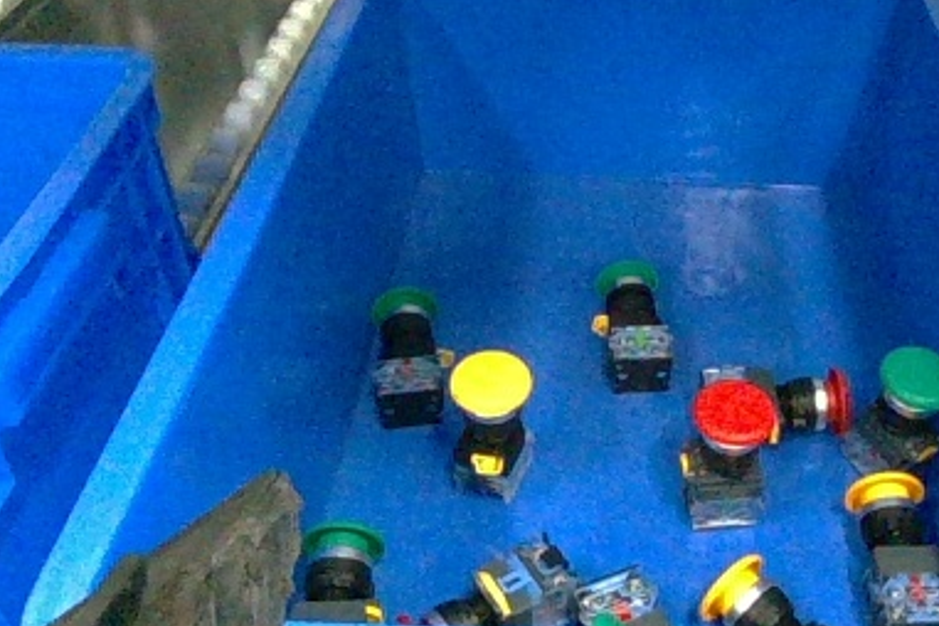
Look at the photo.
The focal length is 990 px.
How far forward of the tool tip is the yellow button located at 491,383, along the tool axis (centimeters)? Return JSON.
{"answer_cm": 31.3}
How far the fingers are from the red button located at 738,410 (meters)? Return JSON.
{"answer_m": 0.370}
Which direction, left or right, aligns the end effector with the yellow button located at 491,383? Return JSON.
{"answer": "left"}
